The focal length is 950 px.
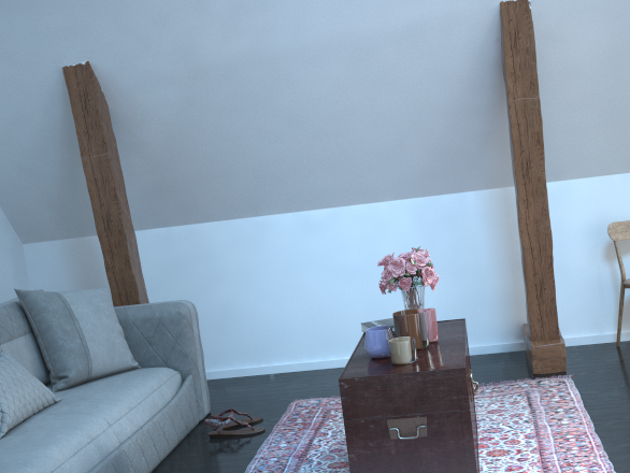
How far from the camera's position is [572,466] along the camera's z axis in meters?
3.43

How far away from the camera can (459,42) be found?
187 inches

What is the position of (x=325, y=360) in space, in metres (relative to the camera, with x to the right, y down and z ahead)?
(0.06, 0.74, 5.68)

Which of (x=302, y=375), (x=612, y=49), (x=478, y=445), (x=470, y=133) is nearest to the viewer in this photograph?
(x=478, y=445)

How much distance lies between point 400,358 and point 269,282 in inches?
98.2

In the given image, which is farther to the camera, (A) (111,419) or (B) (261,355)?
(B) (261,355)

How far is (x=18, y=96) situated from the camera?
5094 millimetres

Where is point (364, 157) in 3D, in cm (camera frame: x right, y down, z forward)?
(28, -44, 531)

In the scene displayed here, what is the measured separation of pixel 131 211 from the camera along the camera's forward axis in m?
5.67

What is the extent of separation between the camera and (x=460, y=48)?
15.7ft

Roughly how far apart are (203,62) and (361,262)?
1.51 m

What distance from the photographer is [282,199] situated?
555cm

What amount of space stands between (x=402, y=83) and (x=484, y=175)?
800mm

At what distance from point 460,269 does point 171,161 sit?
1762 mm

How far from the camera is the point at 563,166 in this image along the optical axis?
17.4ft

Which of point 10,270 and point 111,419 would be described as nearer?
point 111,419

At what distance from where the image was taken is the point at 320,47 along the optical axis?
480cm

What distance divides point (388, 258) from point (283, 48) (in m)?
1.54

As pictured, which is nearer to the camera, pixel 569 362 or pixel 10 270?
pixel 569 362

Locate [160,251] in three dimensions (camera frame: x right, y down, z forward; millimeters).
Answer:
(-931, 89, 5777)

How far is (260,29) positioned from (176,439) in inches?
79.5

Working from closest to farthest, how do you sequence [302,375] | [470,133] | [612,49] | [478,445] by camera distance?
[478,445], [612,49], [470,133], [302,375]

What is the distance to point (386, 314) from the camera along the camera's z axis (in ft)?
18.4
